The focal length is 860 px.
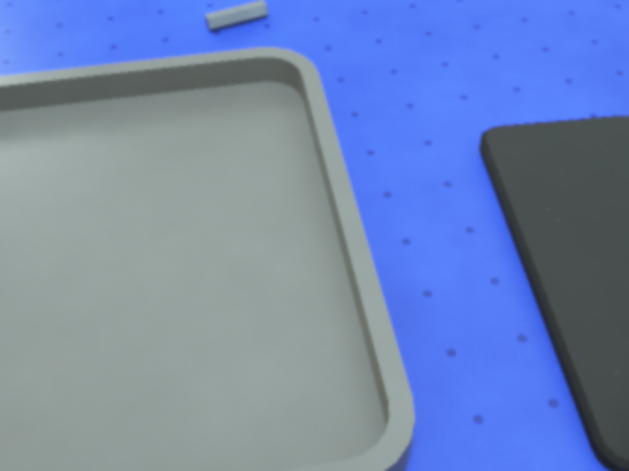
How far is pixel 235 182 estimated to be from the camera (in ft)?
1.145

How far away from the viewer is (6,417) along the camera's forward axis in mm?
280

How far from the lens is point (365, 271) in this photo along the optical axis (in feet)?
0.984

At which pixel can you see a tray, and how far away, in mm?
(104,327), 303 mm

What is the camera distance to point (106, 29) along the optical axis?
0.427 metres

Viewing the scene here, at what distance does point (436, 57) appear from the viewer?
40.9 centimetres

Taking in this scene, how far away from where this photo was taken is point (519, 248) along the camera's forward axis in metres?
0.322

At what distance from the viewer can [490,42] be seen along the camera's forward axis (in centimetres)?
41.6
